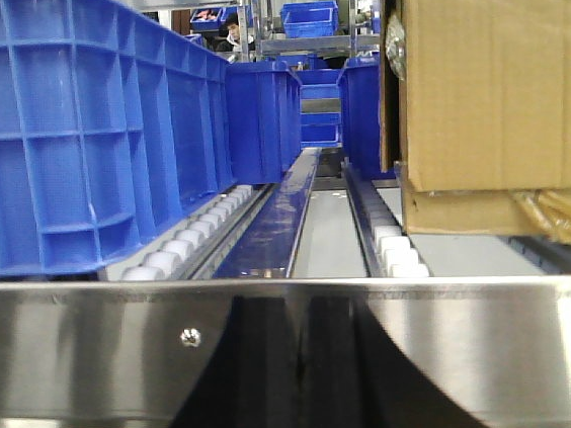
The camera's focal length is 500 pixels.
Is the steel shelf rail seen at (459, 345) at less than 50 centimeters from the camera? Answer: Yep
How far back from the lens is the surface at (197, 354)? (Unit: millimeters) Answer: It's roughly 251 millimeters from the lens.
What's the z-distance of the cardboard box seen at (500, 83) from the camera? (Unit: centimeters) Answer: It's roughly 36.3 centimeters from the lens.
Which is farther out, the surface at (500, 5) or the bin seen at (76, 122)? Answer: The surface at (500, 5) is more distant.
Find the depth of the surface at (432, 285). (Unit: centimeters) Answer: 21.8 centimeters.
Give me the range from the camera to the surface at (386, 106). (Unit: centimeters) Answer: I'd estimate 40.1 centimeters.
